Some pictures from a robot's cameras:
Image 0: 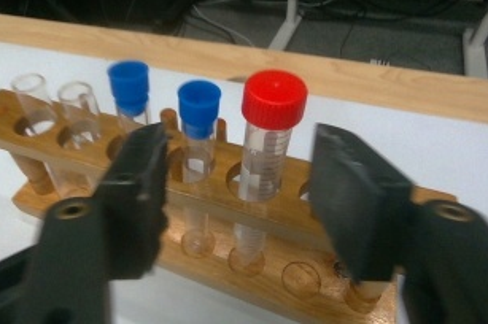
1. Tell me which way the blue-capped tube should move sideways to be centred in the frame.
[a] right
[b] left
a
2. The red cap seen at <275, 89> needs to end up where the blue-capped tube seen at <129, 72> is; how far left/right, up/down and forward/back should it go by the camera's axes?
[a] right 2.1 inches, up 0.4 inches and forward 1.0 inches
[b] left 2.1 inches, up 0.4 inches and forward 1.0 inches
b
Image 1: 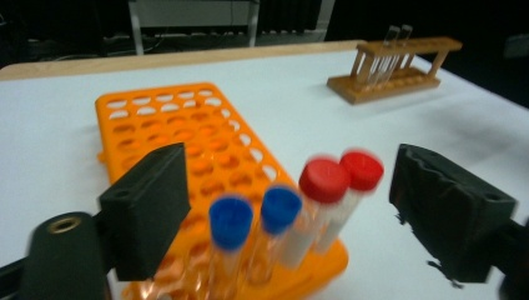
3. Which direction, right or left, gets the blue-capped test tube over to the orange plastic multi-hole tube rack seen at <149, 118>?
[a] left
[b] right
a
